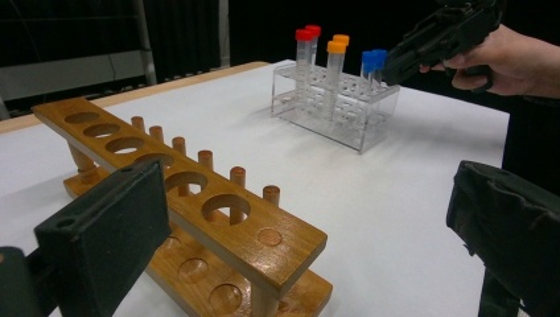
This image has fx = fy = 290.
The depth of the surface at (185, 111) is 44 centimetres.
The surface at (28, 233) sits 22 centimetres from the camera.
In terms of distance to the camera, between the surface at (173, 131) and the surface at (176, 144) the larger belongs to the surface at (173, 131).
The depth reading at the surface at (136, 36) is 176 centimetres.
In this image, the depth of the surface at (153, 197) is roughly 8 centimetres.
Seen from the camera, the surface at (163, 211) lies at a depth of 8 centimetres.
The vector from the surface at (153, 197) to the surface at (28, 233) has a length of 22 centimetres.
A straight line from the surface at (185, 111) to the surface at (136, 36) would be 166 centimetres long.
